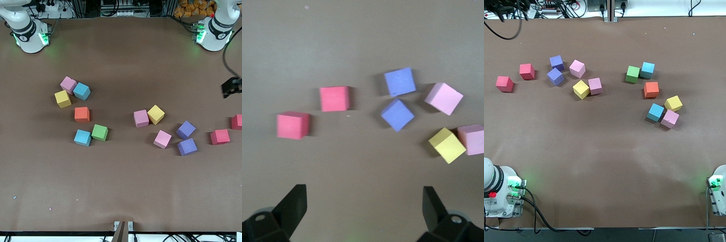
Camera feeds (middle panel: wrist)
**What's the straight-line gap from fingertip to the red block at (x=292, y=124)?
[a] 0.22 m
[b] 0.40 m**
b

